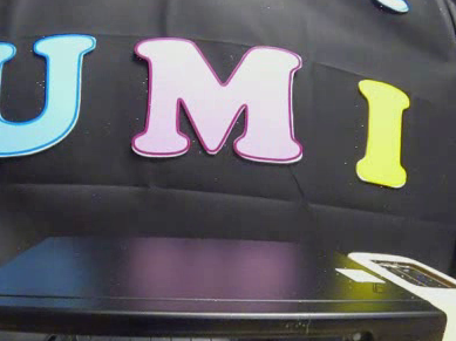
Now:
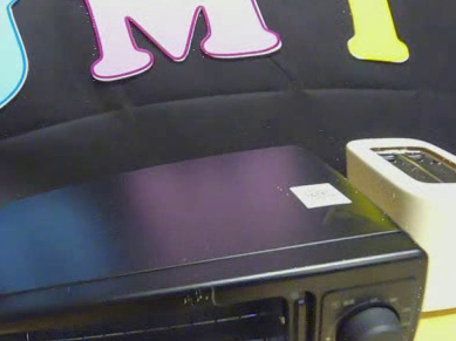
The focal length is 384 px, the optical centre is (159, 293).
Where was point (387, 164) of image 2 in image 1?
[385, 271]
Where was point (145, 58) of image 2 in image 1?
[183, 143]
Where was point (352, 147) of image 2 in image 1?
[352, 257]
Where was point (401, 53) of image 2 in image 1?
[399, 178]
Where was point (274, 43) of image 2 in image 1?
[296, 154]
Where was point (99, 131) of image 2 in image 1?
[120, 201]
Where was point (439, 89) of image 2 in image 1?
[423, 217]
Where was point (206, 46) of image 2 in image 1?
[238, 145]
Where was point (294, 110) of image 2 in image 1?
[295, 219]
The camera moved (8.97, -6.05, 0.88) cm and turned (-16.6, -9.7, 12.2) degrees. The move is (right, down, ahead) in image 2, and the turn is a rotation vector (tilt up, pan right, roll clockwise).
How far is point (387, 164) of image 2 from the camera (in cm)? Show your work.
In image 1: (385, 271)
Lens distortion: too large to triangulate
Depth by eye ≈ 34.9 cm
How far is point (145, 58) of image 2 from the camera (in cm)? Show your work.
In image 1: (183, 143)
Lens distortion: too large to triangulate
Depth by eye ≈ 57.2 cm
